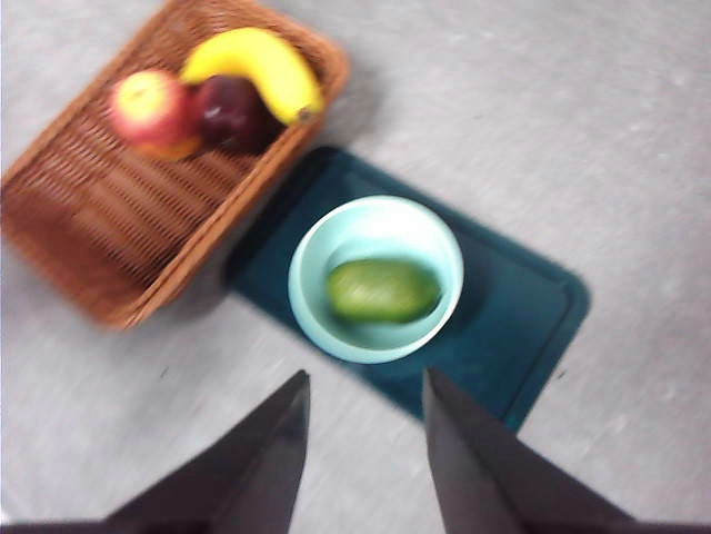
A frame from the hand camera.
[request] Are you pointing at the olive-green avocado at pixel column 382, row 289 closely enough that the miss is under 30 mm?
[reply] no
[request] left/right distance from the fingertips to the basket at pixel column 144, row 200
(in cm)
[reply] Around 20 cm left.
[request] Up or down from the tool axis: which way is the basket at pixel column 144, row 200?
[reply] You'd move down.
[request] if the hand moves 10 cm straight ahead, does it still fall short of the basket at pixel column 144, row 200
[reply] yes
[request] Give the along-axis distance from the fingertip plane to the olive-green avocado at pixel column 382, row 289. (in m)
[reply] 0.22 m ahead.
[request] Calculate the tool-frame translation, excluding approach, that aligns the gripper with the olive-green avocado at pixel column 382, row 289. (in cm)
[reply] Go 1 cm right and 7 cm down.
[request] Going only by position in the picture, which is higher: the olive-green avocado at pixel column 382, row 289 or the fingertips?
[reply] In the picture, the olive-green avocado at pixel column 382, row 289 appears higher than the fingertips.
